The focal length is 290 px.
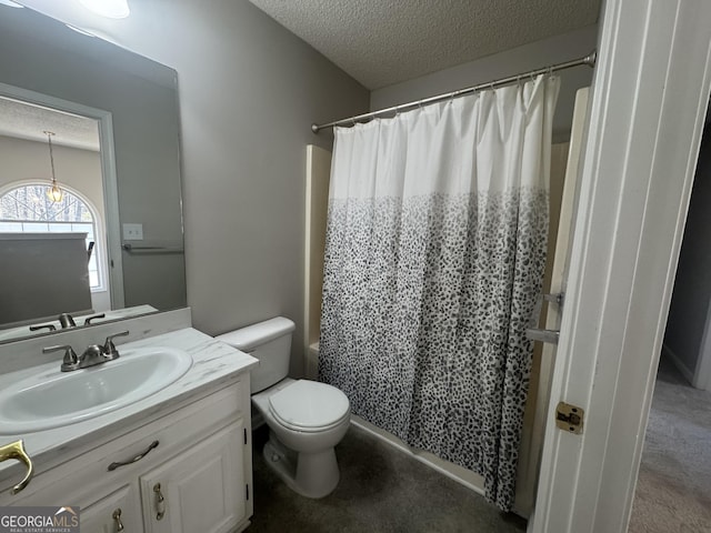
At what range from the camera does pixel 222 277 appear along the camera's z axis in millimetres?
1548

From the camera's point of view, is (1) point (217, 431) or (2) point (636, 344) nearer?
(2) point (636, 344)

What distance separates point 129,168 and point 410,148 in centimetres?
131

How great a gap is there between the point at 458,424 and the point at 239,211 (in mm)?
1616

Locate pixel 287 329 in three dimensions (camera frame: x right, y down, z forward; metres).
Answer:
(-0.40, 0.37, 1.71)

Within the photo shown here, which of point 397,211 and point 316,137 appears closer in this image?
point 397,211

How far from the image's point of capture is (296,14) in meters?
1.56

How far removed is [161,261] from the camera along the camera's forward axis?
1.32m

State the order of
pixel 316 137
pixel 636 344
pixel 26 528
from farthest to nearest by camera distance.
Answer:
pixel 316 137 → pixel 26 528 → pixel 636 344

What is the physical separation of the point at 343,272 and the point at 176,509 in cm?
130

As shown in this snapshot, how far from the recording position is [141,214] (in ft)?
4.09

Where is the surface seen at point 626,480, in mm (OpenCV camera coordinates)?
(455, 360, 486)

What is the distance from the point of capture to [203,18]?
136 cm

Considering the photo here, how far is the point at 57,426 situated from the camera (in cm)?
73

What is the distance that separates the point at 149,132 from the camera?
124cm

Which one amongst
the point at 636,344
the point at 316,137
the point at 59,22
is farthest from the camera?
the point at 316,137

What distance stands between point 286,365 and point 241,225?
2.82ft

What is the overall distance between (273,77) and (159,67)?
0.61m

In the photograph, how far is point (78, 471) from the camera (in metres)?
0.73

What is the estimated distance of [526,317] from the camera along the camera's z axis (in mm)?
1264

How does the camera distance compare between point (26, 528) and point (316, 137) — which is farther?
point (316, 137)

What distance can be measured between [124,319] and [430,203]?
4.88 feet

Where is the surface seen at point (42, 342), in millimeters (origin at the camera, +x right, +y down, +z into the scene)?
(-1120, 273, 1034)
